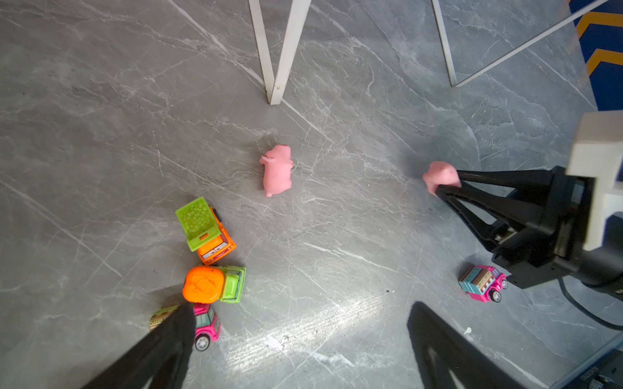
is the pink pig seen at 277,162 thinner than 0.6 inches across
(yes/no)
No.

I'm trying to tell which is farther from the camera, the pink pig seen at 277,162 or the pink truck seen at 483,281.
pink truck

